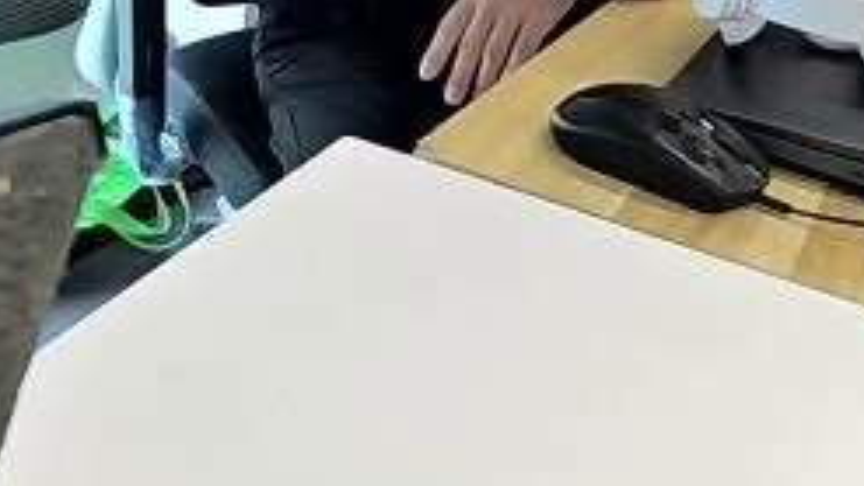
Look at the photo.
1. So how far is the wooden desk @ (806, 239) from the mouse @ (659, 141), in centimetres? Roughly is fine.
Somewhere around 8 centimetres.
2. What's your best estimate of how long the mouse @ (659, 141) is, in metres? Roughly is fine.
Probably 0.11 metres.
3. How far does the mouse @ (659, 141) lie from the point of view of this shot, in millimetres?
Depth: 481 millimetres.
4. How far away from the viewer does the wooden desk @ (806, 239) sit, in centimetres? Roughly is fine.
Roughly 46 centimetres from the viewpoint.
